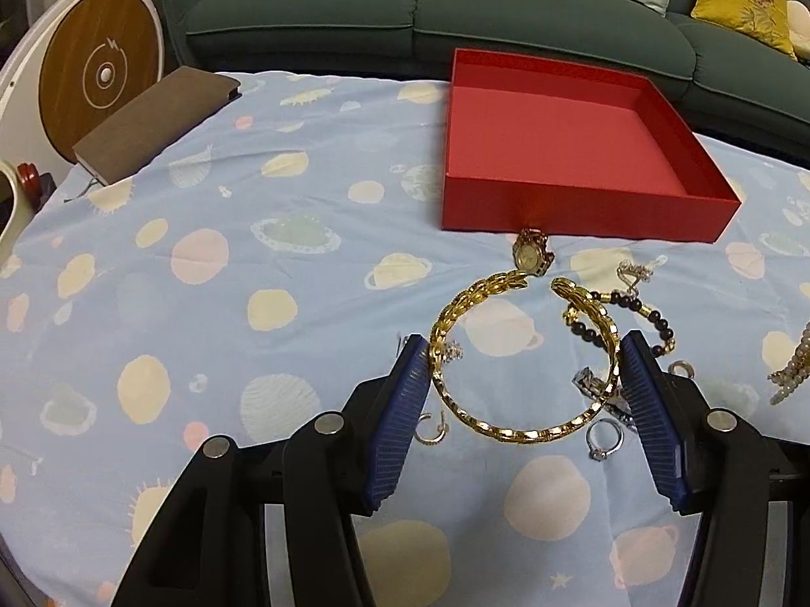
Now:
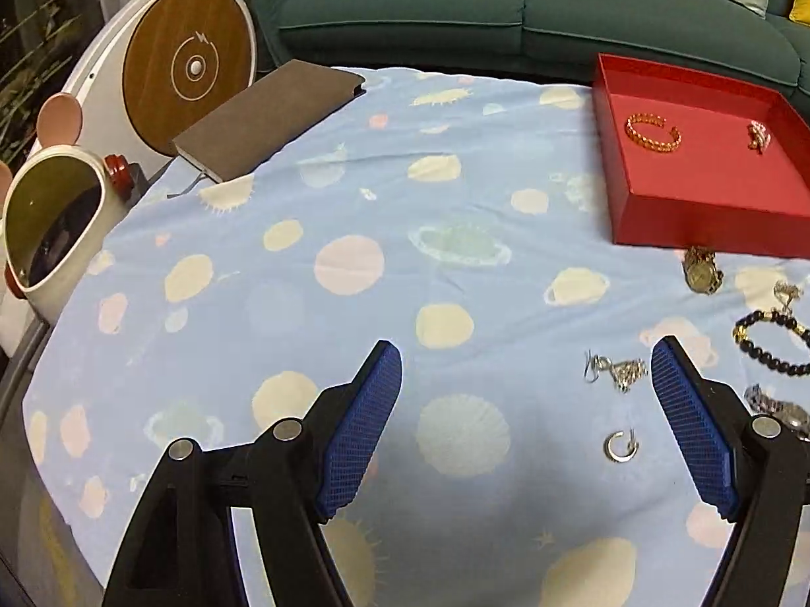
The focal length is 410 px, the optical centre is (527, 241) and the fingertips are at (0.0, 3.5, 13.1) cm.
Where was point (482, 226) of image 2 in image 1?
[317, 216]
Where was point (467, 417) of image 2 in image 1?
[282, 395]
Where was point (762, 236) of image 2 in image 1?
[608, 217]
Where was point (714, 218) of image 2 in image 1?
[550, 200]
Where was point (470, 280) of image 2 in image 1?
[299, 267]
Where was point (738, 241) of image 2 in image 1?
[579, 223]
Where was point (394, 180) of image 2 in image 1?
[249, 178]
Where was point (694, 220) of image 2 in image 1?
[527, 202]
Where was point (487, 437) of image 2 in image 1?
[299, 414]
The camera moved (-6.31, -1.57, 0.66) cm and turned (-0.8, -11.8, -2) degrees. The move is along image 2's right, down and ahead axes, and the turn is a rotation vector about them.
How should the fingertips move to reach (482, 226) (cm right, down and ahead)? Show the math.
In image 1: (317, 216)
Lens distortion: too large to triangulate
Estimated depth ~ 29.4 cm
Right of the camera = (x - centre x) * depth / focal length = (482 - 527) * 29.4 / 410 = -3.2 cm
Down from the camera = (y - centre y) * depth / focal length = (226 - 241) * 29.4 / 410 = -1.1 cm
Offset = (right, down, depth) - fingertips = (-3.2, -1.1, 29.4) - (0.0, 3.5, 13.1) = (-3.2, -4.6, 16.3) cm
Would closing now pinch that exact spot? no
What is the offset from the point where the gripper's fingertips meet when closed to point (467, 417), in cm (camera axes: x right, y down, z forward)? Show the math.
In image 1: (282, 395)
Lens distortion: too large to triangulate
Estimated depth ~ 20.0 cm
Right of the camera ~ -3.2 cm
Down from the camera ~ 9.3 cm
Offset = (right, down, depth) - fingertips = (-3.2, 9.3, 20.0) - (0.0, 3.5, 13.1) = (-3.2, 5.8, 6.9) cm
Would closing now pinch that exact spot? no
